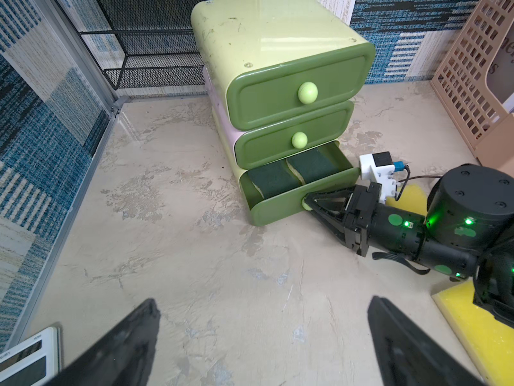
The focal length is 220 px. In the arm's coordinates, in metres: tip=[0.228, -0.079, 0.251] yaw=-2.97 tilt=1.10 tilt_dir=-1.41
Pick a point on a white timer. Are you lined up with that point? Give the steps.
White timer: pixel (22, 361)
Going straight down, the gripper lands at: (265, 341)
Offset right in the image ≈ -0.303 m
Offset up in the image ≈ -0.020 m
Image right, in the arm's axes = (cos(yaw), sin(yaw)) = (cos(-2.97), sin(-2.97)) = (-0.985, -0.171)
Image up, in the arm's axes = (-sin(yaw), cos(yaw)) = (0.171, -0.985)
Move = offset right * image right + offset up * image up = -0.303 * (-0.985, -0.171) + (-0.020) * (0.171, -0.985) = (0.295, 0.072) m
New position = tip + move = (0.228, -0.079) + (0.295, 0.072) = (0.523, -0.007) m
Length of the move = sqrt(0.295^2 + 0.072^2) = 0.304 m
Lined up (within 0.02 m)? 0.304 >= 0.02, so no
